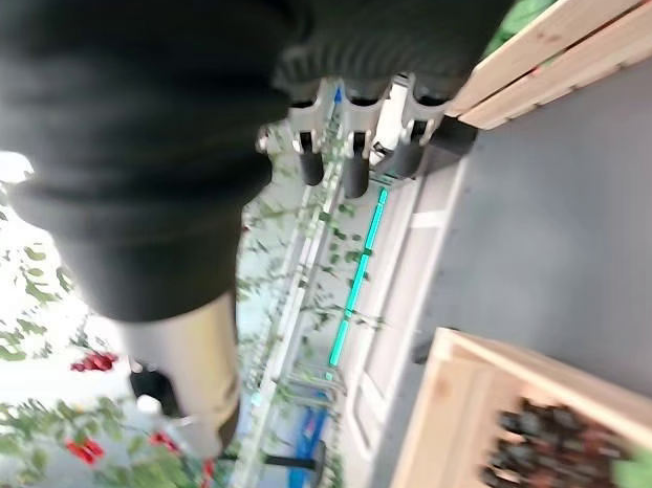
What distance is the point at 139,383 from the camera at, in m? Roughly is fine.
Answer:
Somewhere near 0.09 meters.
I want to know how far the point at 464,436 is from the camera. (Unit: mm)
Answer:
I'd estimate 357 millimeters.
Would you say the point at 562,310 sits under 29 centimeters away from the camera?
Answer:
No
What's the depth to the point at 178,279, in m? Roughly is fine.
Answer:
Maybe 0.08 meters.
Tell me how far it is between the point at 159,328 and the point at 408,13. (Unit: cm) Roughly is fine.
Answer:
Roughly 10 centimeters in a straight line.
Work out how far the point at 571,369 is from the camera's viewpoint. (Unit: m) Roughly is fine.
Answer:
Its depth is about 0.33 meters.
